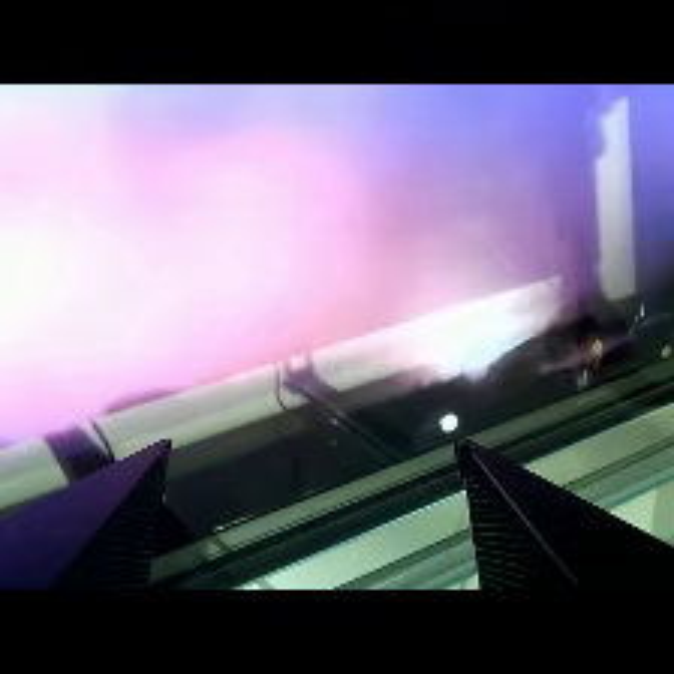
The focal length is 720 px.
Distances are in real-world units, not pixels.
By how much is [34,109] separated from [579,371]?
1.000 feet

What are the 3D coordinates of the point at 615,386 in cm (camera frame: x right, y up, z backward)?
(17.4, -2.2, -41.8)

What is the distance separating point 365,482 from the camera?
0.380m

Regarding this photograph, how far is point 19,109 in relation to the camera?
0.891 feet

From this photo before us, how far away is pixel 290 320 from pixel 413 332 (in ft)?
0.215

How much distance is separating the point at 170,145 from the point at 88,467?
0.471 ft

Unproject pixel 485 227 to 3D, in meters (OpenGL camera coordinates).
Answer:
(0.085, 0.060, -0.358)

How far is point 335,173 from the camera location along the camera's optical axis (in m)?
0.324

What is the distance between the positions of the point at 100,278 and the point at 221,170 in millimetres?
68

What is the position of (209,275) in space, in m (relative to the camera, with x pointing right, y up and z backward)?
(-0.046, 0.032, -0.315)

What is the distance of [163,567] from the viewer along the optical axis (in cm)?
35.4

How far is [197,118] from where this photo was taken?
0.296m

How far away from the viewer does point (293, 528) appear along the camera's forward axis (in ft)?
1.265

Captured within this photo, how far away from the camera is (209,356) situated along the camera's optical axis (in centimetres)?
32.6

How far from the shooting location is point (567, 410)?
41.0 cm

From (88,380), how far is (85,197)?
7.7 centimetres

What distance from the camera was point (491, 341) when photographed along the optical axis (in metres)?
0.378

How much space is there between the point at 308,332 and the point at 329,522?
11.4 centimetres
